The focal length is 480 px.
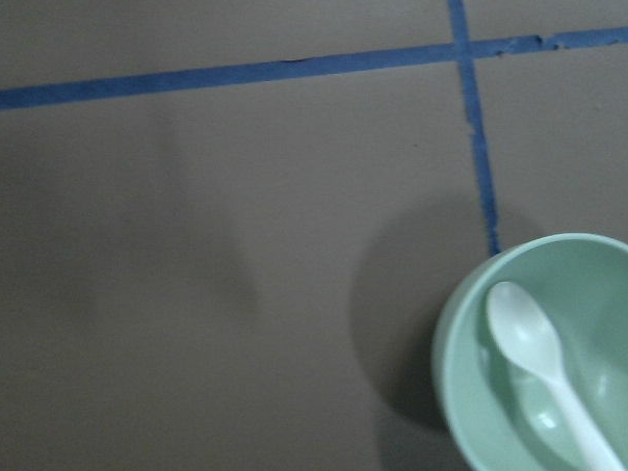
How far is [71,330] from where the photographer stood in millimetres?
249

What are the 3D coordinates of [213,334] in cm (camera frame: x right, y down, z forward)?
(-5.3, 5.3, 25.8)

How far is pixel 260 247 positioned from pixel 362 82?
10.7 centimetres

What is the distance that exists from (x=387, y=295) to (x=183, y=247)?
0.11m

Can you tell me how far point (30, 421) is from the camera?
0.812 feet

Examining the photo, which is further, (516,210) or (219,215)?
(516,210)

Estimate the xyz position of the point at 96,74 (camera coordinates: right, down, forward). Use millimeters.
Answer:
(-111, -82, 248)

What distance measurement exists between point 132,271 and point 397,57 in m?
0.18

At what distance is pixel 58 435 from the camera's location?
24.8cm

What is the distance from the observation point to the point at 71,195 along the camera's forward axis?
248 mm

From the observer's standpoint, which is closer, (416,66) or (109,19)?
(109,19)

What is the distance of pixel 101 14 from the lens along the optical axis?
0.25m

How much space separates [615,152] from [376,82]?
15.3cm

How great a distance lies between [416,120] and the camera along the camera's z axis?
10.74 inches

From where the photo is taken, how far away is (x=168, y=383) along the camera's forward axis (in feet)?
0.84

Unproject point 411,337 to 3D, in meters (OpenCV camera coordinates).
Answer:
(0.055, 0.058, 0.273)

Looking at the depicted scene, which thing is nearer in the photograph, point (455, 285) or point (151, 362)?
point (151, 362)

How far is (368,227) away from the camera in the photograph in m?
0.27

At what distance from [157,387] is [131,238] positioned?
7.9cm

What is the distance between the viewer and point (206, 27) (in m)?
0.26

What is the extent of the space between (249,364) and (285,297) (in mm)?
41
